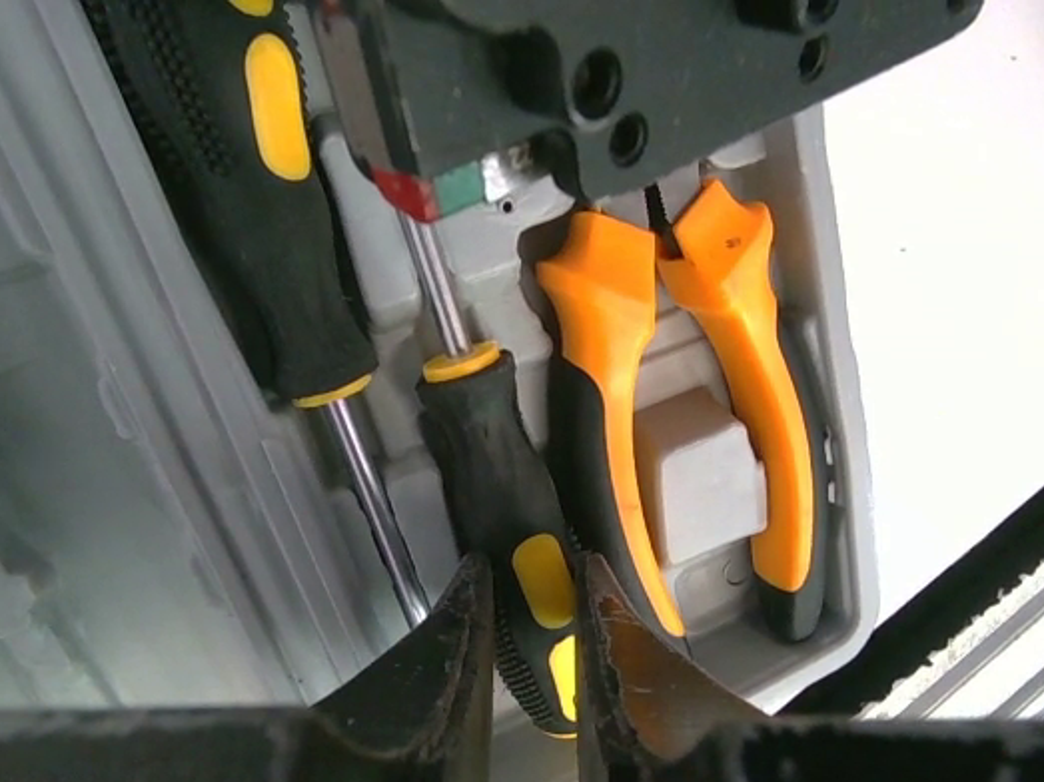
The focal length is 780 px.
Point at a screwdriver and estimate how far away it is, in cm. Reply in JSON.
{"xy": [502, 497], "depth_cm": 13.8}
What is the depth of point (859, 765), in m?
0.032
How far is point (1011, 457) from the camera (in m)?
0.223
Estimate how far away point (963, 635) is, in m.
0.235
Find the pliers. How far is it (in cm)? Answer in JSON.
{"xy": [709, 258], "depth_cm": 14.3}
